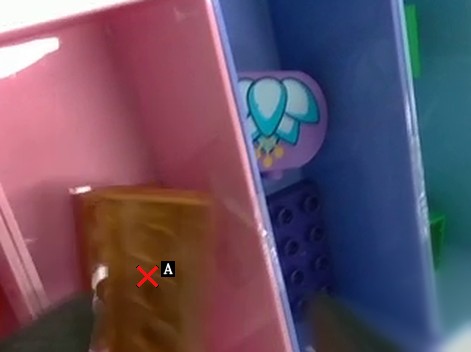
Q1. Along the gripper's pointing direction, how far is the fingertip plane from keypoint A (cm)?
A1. Roughly 3.9 centimetres ahead of the tips.

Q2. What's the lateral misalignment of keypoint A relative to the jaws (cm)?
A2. 2.1 centimetres to the left, approximately.

